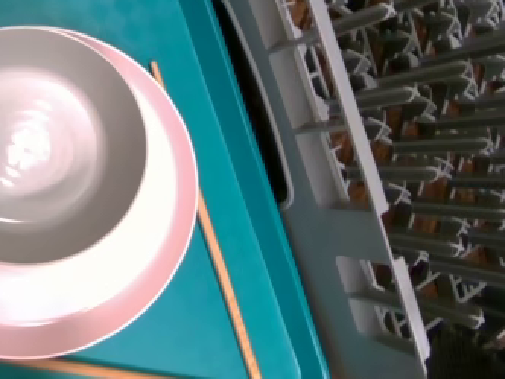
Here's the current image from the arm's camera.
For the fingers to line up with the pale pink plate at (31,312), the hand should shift 0.10 meters left.
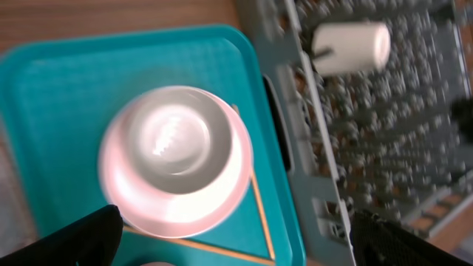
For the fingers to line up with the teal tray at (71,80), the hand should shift 0.19 meters left.
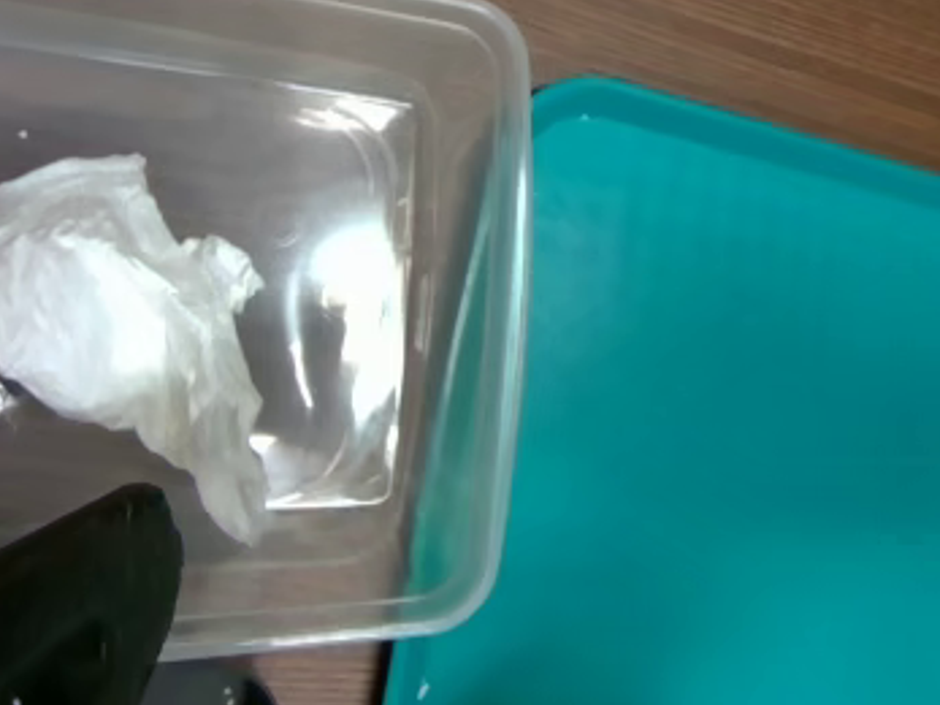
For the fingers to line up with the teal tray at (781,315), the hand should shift 0.08 meters right.
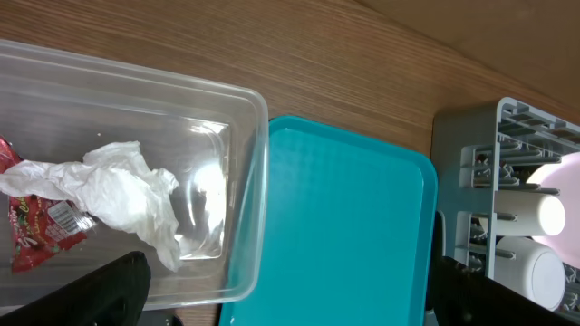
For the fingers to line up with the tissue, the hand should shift 0.15 meters left.
